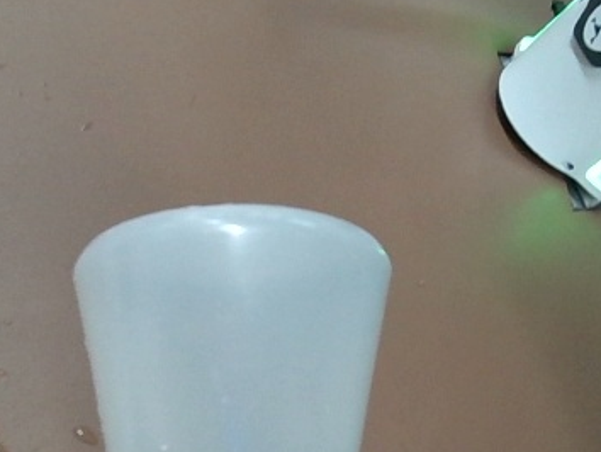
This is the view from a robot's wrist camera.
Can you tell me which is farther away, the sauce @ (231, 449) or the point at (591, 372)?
The point at (591, 372), it's more distant.
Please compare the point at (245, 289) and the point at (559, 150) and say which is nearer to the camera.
The point at (245, 289) is closer to the camera.
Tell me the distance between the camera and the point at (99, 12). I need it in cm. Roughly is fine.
Close to 50cm.
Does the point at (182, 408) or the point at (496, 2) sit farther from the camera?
Farther: the point at (496, 2)
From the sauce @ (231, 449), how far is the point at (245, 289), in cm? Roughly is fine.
Roughly 3cm.
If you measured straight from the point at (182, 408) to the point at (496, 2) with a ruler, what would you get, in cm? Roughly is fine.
The distance is about 71cm.
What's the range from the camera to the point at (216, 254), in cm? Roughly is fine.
12cm or so.
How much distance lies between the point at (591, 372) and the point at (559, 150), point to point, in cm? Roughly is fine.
Just about 20cm.
